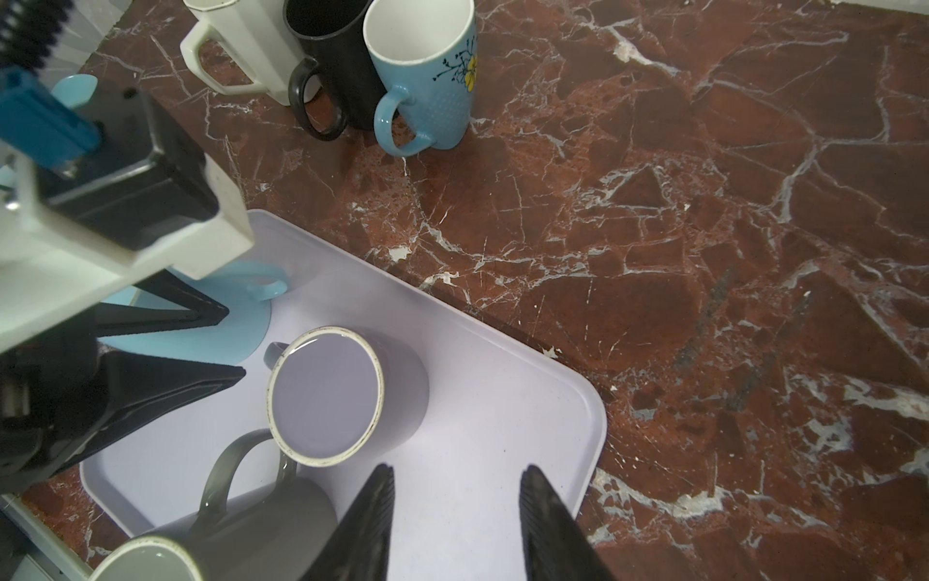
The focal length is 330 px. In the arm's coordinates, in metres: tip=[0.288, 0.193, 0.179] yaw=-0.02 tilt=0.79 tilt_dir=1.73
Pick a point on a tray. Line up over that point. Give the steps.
Tray: at (514, 412)
Going straight down, the gripper lands at: (486, 433)
Offset right in the image ≈ 0.022 m
Offset up in the image ≈ 0.014 m
Image right, in the arm's axes = (cos(yaw), sin(yaw)) = (cos(-0.02), sin(-0.02)) = (1.000, -0.020)
Image up, in the arm's axes = (-sin(yaw), cos(yaw)) = (0.020, 1.000)
Move = offset right · image right + offset up · image up = 0.022 · (1.000, -0.020) + 0.014 · (0.020, 1.000) = (0.022, 0.014) m
Goal = tip + move = (0.288, 0.193) + (0.022, 0.014) = (0.310, 0.207) m
Distance to move = √(0.022² + 0.014²) = 0.026 m
Lined up before the move (within 0.02 m)? 0.026 ≥ 0.02, so no
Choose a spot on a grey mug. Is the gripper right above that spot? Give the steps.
Grey mug: at (259, 535)
Going straight down, the gripper lands at: (486, 433)
Offset right in the image ≈ -0.128 m
Offset up in the image ≈ -0.048 m
Image right, in the arm's axes = (cos(yaw), sin(yaw)) = (cos(-0.02), sin(-0.02)) = (1.000, -0.020)
Image up, in the arm's axes = (-sin(yaw), cos(yaw)) = (0.020, 1.000)
Move = offset right · image right + offset up · image up = -0.128 · (1.000, -0.020) + (-0.048) · (0.020, 1.000) = (-0.129, -0.045) m
Goal = tip + move = (0.288, 0.193) + (-0.129, -0.045) = (0.159, 0.148) m
Distance to move = √((-0.129)² + (-0.045)²) = 0.137 m
Lined up (within 0.02 m)? 0.137 ≥ 0.02, so no
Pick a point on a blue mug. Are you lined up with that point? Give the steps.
Blue mug: at (421, 37)
Going straight down, the gripper lands at: (486, 433)
Offset right in the image ≈ -0.041 m
Offset up in the image ≈ 0.297 m
Image right, in the arm's axes = (cos(yaw), sin(yaw)) = (cos(-0.02), sin(-0.02)) = (1.000, -0.020)
Image up, in the arm's axes = (-sin(yaw), cos(yaw)) = (0.020, 1.000)
Move = offset right · image right + offset up · image up = -0.041 · (1.000, -0.020) + 0.297 · (0.020, 1.000) = (-0.035, 0.298) m
Goal = tip + move = (0.288, 0.193) + (-0.035, 0.298) = (0.253, 0.491) m
Distance to move = √((-0.035)² + 0.298²) = 0.300 m
Lined up (within 0.02 m)? 0.300 ≥ 0.02, so no
